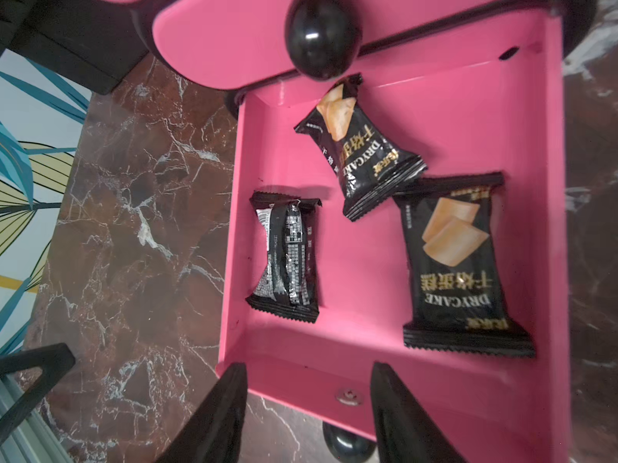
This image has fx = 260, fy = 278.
Only counting the approach direction, the pink drawer at (364, 288) is forward of the fingertip plane by 0.068 metres.
With respect to the fingers, the pink drawer at (364, 288) is located on the right.
